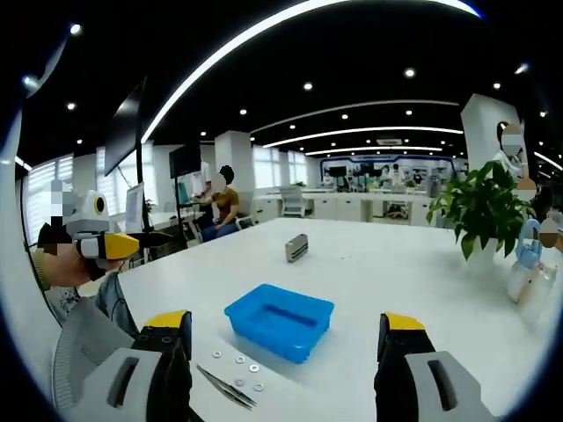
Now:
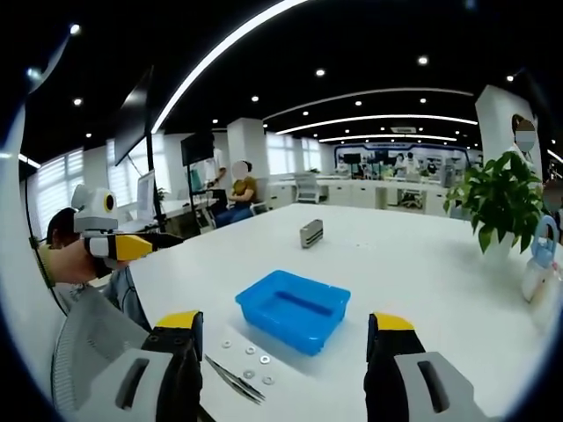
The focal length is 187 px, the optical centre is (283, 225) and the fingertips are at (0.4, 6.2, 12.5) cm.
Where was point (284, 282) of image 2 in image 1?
[271, 295]
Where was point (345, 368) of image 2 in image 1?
[331, 376]
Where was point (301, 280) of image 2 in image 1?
[286, 293]
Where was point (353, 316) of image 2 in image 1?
[337, 326]
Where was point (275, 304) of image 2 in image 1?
[263, 316]
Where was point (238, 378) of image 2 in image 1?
[230, 386]
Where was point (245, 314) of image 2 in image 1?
[234, 325]
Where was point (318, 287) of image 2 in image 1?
[303, 300]
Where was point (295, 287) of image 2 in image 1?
[281, 299]
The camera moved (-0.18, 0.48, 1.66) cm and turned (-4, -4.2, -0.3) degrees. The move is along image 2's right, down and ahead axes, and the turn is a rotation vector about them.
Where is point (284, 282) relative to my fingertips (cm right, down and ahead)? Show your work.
In image 1: (271, 295)
Lens distortion: small
Corrected for the turn = (271, 295) rotated by (4, 4.2, 0.3) degrees = (285, 280)
Disparity in y = 280 − 282 = -2 px, too small to triangulate
Depth ≈ 37.2 cm
Right of the camera ≈ 0.2 cm
Down from the camera ≈ 11.8 cm
Offset = (right, down, depth) − fingertips = (0.2, 11.8, 37.2) − (0.4, 6.2, 12.5) = (-0.2, 5.6, 24.7) cm
Between the fingers? no
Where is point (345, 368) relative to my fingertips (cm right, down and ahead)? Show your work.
In image 1: (331, 376)
Lens distortion: too large to triangulate
Depth ≈ 19.1 cm
Right of the camera ≈ 8.5 cm
Down from the camera ≈ 19.8 cm
Offset = (right, down, depth) − fingertips = (8.5, 19.8, 19.1) − (0.4, 6.2, 12.5) = (8.1, 13.6, 6.6) cm
Between the fingers? no
